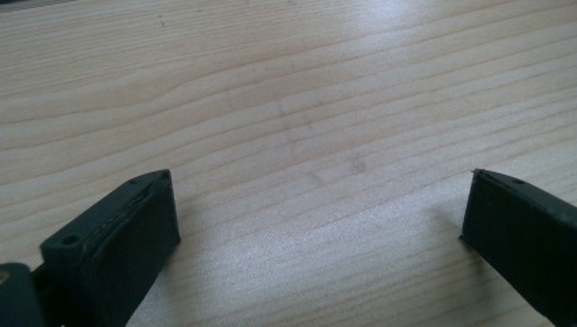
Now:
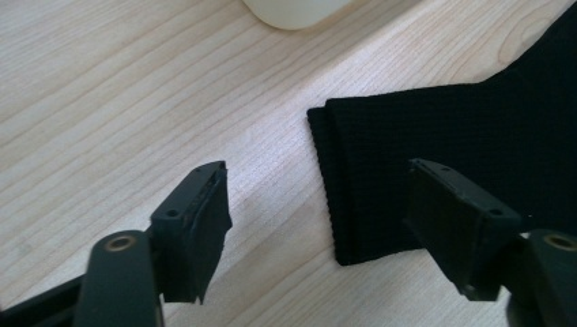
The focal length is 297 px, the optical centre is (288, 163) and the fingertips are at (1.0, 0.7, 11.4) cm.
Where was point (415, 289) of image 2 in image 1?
out of view
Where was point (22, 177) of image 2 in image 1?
[360, 94]
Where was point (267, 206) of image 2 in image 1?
out of view
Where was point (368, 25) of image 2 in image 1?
out of view
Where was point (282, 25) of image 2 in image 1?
out of view
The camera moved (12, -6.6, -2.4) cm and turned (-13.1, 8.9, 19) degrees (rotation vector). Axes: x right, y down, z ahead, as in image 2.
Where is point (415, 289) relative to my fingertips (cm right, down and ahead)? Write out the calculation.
Same point in image 1: out of view, so can't triangulate
Depth ≈ 13.1 cm
Right of the camera = (x - centre x) × depth / focal length = (415 - 288) × 13.1 / 297 = 5.6 cm
Down from the camera = (y - centre y) × depth / focal length = (289 - 163) × 13.1 / 297 = 5.6 cm
From the fingertips = (right, down, depth) - fingertips = (5.6, 5.6, 13.1) - (1.0, 0.7, 11.4) = (4.6, 4.9, 1.7) cm
Between the fingers? no
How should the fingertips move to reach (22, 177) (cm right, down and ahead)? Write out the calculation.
Same point in image 1: (360, 94)
Lens distortion: small
With the camera's turn undone = (360, 94) rotated by (13.1, -8.9, -19) degrees = (278, 6)
Shift in x = 278 - 22 = 256 px
Pixels from centre = 278 - 288 = -10 px
Depth = (focal length × move right - pixels from centre × move ahead) / shift = (297 × 12 - (-10) × (-2.4)) / 256 = (3564 - 24) / 256 = 3540 / 256 = 13.8 cm
Right of the camera = (x - centre x) × depth / focal length = (22 - 288) × 13.8 / 297 = -12.4 cm
Down from the camera = (y - centre y) × depth / focal length = (177 - 163) × 13.8 / 297 = 0.7 cm
From the fingertips = (right, down, depth) - fingertips = (-12.4, 0.7, 13.8) - (1.0, 0.7, 11.4) = (-13.4, 0.0, 2.4) cm
Between the fingers? no
